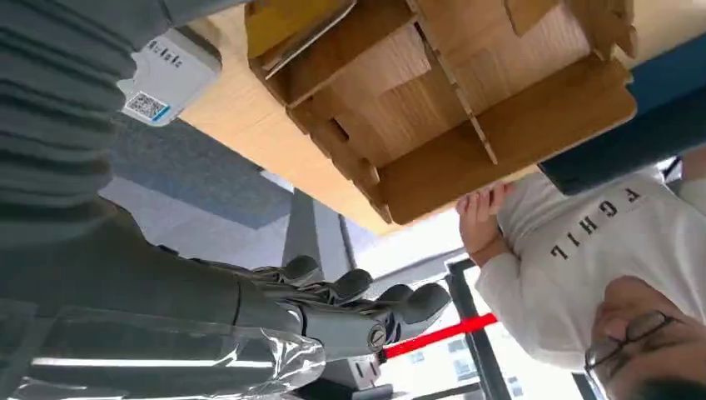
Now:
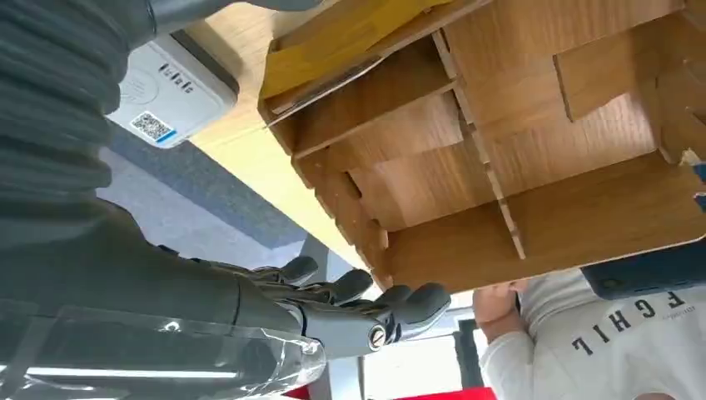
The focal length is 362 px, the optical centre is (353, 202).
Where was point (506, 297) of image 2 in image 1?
[489, 220]
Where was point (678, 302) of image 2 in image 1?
[636, 196]
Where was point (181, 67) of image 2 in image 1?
[169, 42]
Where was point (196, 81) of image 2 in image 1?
[184, 53]
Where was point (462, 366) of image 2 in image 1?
[458, 305]
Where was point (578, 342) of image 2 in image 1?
[555, 250]
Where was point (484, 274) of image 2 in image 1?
[466, 183]
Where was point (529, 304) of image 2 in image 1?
[510, 226]
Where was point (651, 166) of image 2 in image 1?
[589, 66]
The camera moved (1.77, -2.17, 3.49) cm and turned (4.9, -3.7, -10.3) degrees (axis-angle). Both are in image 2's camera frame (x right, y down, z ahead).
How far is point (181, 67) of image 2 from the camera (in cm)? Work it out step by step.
Same point in image 1: (169, 42)
Lens distortion: small
Corrected for the turn = (169, 42) rotated by (-4.9, 3.7, 10.3) degrees = (230, 55)
Shift in x = 230 - 181 = 49 px
Pixels from centre = 230 - 353 = -123 px
Depth = (focal length · move right - pixels from centre · move ahead) / shift = (362 · 1.77 - (-123) · 3.49) / 49 = (640.74 - (-429.27)) / 49 = 1070.01 / 49 = 21.8 cm
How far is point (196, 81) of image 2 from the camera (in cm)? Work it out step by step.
Same point in image 1: (184, 53)
Lens distortion: small
Corrected for the turn = (184, 53) rotated by (-4.9, 3.7, 10.3) degrees = (241, 67)
Shift in x = 241 - 196 = 45 px
Pixels from centre = 241 - 353 = -112 px
Depth = (focal length · move right - pixels from centre · move ahead) / shift = (362 · 1.77 - (-112) · 3.49) / 45 = (640.74 - (-390.88)) / 45 = 1031.62 / 45 = 22.9 cm
